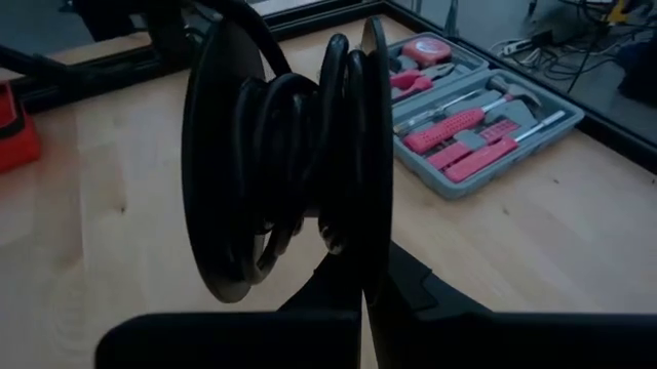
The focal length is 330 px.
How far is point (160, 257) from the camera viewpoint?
292 mm

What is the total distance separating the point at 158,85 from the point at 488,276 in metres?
0.486

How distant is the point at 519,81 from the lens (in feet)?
1.326

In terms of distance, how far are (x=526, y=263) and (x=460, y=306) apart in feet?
0.851

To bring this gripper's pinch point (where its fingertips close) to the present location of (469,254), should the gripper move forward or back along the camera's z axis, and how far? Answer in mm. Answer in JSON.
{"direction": "forward", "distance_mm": 173}

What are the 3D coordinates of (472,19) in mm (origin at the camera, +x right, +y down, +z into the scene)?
(1046, -1231, 2450)

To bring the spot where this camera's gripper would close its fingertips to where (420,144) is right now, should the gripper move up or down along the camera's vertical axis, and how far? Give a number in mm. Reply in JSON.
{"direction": "up", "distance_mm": 62}

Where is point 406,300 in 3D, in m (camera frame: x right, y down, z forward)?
(0.014, 0.022, 0.062)

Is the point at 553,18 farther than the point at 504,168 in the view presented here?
Yes

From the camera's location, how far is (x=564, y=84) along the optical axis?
1817 mm

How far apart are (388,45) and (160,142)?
338 mm

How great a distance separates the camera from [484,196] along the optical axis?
323mm

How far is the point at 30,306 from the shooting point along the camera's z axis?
26.7 cm

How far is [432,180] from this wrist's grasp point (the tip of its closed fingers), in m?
0.224

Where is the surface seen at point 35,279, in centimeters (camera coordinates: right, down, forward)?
(-25.5, 8.1, 28.4)

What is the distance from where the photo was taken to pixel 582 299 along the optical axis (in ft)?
0.830

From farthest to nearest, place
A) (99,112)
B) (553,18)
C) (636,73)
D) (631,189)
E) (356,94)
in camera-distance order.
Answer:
(553,18) → (636,73) → (99,112) → (631,189) → (356,94)

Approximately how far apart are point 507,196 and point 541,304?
107mm

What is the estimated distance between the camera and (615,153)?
0.353m

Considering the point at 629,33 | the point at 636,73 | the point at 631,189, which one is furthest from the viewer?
the point at 629,33

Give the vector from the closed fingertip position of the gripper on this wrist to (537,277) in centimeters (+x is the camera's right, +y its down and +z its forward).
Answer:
(15.5, 5.5, 15.7)

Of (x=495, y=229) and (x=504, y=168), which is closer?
(x=495, y=229)

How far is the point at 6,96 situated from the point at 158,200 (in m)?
0.251

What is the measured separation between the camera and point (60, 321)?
0.848 ft

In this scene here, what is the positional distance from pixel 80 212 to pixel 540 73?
7.346 ft

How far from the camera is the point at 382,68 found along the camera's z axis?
7.8 cm
